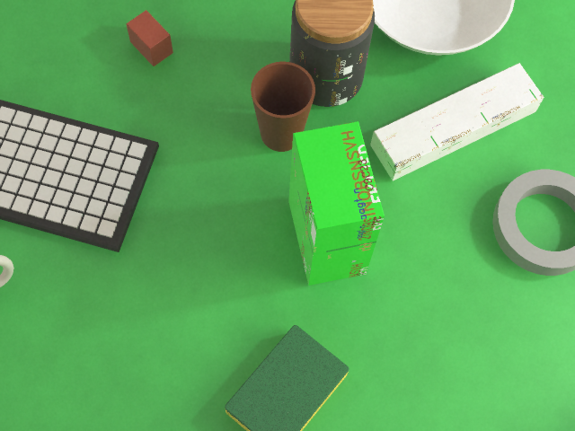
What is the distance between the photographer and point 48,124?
1.019 metres

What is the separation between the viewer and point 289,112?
1037 mm

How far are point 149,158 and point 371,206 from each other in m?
0.290

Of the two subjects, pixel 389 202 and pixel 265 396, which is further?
pixel 389 202

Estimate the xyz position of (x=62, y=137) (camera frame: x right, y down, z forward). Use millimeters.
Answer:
(-245, -85, 1017)

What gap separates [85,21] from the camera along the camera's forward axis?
3.578ft

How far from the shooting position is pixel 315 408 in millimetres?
900

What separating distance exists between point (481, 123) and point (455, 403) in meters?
0.302

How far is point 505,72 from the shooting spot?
1.038 meters

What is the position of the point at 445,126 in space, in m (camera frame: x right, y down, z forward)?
(0.171, -0.097, 1.010)

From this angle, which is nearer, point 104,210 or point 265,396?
point 265,396

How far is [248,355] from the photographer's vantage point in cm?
94.5

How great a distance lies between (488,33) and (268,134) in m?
0.281

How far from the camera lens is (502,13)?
1061 millimetres

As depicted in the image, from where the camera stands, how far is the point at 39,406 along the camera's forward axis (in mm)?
920

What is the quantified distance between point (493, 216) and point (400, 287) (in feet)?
0.431
